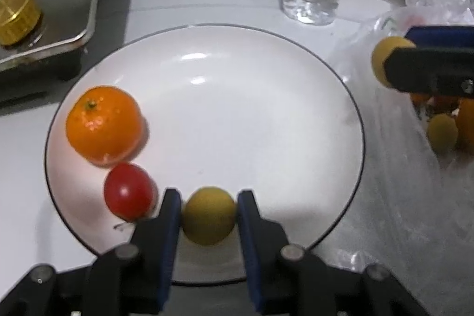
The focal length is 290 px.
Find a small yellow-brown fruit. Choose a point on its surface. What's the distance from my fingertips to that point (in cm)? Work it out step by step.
Where the fingertips would meet: pixel (206, 202), depth ≈ 13.1 cm
Small yellow-brown fruit: pixel (209, 215), depth ≈ 10.9 cm
Ahead = object depth − fingertip depth = 10.9 − 13.1 = -2.2 cm
Right of the fingertips ≈ 0.1 cm
Down from the fingertips ≈ -0.1 cm
Total distance = √(ahead² + right² + down²) = √((-2.2)² + 0.1² + (-0.1)²) = 2.2 cm
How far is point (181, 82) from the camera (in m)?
0.20
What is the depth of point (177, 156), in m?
0.16
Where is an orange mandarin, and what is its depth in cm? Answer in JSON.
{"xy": [105, 124], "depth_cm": 13.7}
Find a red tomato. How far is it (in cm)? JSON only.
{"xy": [130, 191], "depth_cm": 12.3}
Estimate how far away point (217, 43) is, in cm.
20.3
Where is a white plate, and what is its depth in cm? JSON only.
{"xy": [255, 116], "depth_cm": 17.7}
